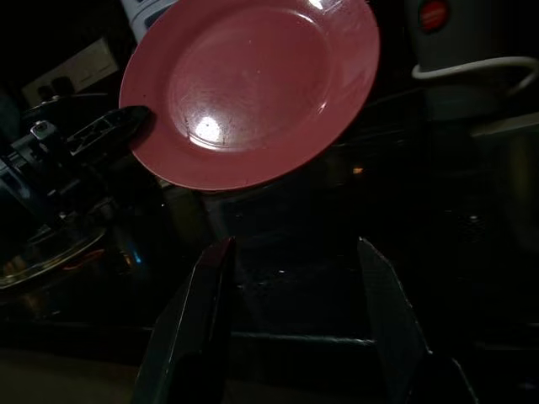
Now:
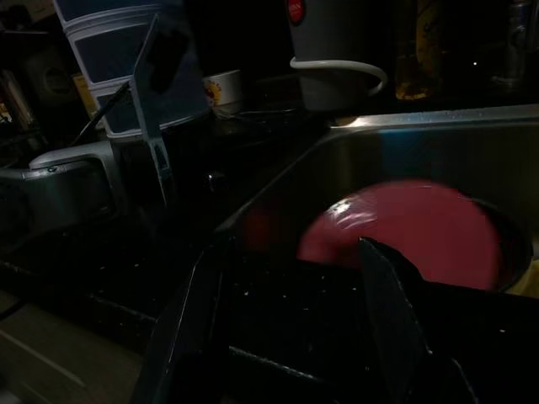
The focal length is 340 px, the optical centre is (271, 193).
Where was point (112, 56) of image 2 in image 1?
hidden
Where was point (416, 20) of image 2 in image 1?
out of view
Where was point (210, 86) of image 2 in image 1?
hidden
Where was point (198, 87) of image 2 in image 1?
hidden
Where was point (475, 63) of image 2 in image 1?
out of view
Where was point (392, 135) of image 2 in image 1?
out of view
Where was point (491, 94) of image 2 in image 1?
out of view
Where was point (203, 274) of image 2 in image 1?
on the gripper
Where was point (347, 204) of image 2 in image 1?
out of view
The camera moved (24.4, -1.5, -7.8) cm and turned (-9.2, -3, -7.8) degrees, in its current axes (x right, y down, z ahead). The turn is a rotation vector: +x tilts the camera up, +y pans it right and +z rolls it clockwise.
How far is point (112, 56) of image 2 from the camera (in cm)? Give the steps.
In image 1: hidden, so can't triangulate
Depth by eye: about 61.6 cm
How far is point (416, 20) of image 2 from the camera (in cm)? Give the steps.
In image 1: out of view, so can't triangulate
Depth by eye: about 45.3 cm
